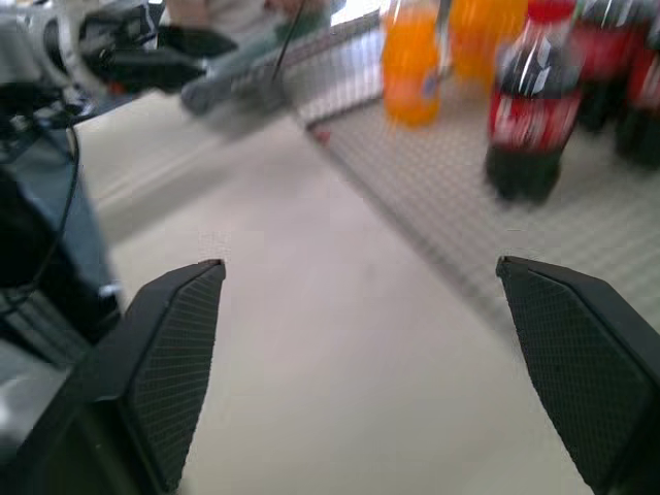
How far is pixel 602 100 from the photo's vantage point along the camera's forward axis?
35.9cm

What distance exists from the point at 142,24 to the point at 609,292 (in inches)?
15.98

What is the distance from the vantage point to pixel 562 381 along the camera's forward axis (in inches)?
2.99

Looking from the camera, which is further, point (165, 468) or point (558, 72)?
point (558, 72)

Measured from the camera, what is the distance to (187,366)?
0.243 feet

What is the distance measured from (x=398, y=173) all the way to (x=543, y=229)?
0.146 meters

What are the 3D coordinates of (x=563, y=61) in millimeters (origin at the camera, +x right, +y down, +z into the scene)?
(162, -128, 276)

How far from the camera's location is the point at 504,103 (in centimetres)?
29.7

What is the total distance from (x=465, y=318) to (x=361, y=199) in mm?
158

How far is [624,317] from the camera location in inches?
2.62

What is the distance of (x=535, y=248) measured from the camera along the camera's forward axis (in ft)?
1.030

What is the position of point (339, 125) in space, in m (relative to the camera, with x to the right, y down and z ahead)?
(0.015, -0.147, 0.490)

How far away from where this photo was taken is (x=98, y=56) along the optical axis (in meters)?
0.335

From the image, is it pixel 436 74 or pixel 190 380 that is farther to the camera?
pixel 436 74

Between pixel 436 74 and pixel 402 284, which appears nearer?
pixel 402 284

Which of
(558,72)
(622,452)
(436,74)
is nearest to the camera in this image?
(622,452)

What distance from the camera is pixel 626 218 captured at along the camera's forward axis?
0.318 meters

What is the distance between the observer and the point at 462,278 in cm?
30.6

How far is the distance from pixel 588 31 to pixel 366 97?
254mm

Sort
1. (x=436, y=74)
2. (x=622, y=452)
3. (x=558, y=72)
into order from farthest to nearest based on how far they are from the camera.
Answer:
(x=436, y=74)
(x=558, y=72)
(x=622, y=452)

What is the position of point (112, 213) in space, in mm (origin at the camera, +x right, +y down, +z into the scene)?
(-238, -36, 445)

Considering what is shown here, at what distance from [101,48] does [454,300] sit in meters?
0.351

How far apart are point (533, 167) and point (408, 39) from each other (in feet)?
0.581
